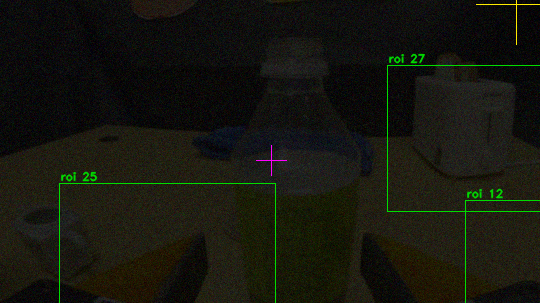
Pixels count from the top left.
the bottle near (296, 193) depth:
12.5 cm
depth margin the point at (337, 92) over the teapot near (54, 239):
46.7 cm
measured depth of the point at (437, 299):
8.4 cm
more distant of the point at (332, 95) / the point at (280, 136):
the point at (332, 95)
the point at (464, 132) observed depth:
38.3 cm
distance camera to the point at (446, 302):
8.1 cm
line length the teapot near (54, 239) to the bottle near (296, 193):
21.7 cm
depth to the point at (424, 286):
9.4 cm
